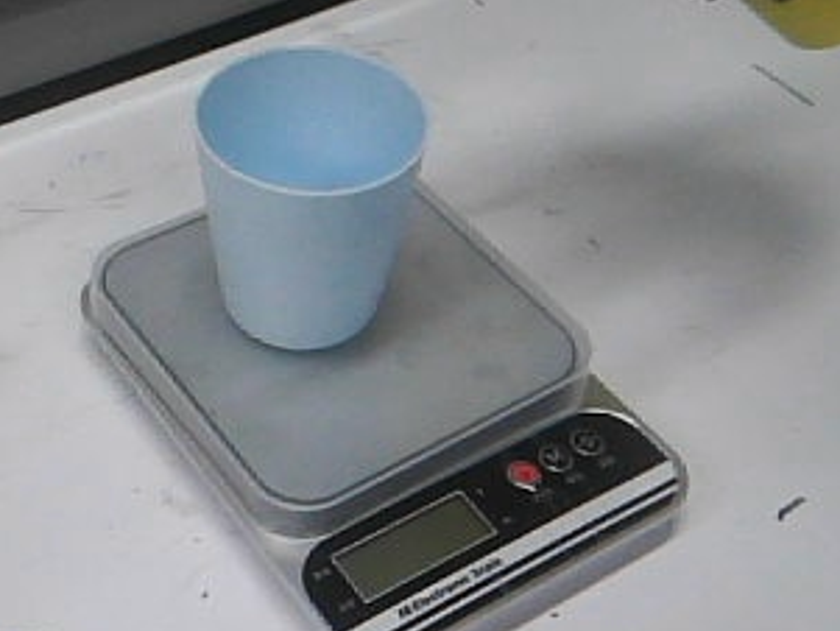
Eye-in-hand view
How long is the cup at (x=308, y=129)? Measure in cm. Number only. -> 10.0
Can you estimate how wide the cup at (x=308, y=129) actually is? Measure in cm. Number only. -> 6.4
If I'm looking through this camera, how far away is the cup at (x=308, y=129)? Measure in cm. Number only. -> 46.4
